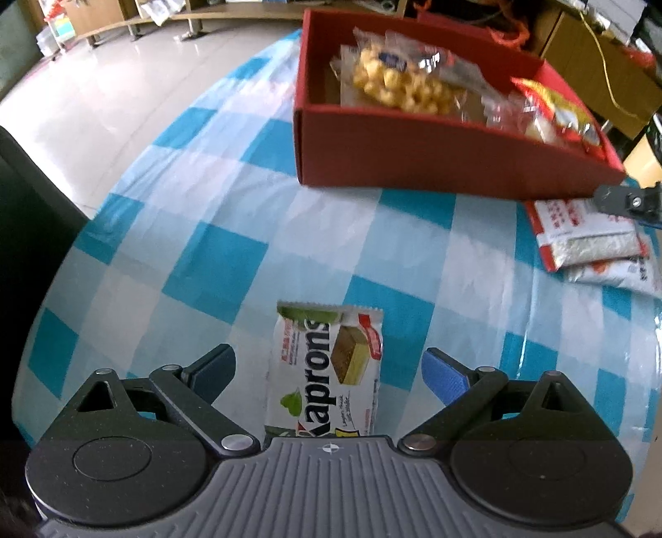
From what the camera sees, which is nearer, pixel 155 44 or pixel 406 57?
pixel 406 57

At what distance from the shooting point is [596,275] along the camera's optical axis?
0.188 metres

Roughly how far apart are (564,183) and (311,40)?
24.2 cm

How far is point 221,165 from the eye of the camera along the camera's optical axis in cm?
21.2

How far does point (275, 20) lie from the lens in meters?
0.819

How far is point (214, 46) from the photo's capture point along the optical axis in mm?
752

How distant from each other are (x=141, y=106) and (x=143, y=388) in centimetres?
89.5

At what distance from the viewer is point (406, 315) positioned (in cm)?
18.1

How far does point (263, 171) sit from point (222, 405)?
16.0cm

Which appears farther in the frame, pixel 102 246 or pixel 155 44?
pixel 155 44

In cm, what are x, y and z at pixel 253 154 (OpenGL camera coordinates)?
(-5.9, 9.5, -21.7)

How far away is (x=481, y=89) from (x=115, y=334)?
327 mm

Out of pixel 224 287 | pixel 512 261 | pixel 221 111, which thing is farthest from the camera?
pixel 221 111

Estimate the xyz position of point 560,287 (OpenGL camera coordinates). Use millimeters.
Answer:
(183, -6, -196)

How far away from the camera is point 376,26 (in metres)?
0.226

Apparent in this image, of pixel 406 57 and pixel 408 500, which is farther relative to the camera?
pixel 406 57

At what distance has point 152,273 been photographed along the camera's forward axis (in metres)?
0.180

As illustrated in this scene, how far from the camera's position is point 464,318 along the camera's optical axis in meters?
0.182

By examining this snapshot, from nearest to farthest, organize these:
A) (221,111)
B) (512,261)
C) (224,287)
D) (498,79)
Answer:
1. (224,287)
2. (512,261)
3. (221,111)
4. (498,79)

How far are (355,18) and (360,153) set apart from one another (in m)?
0.180

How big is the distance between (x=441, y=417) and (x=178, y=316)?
15.7 cm

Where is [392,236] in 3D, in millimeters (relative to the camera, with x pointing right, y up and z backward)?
(41, 28, -198)

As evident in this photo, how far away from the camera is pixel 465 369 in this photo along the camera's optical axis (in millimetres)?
103
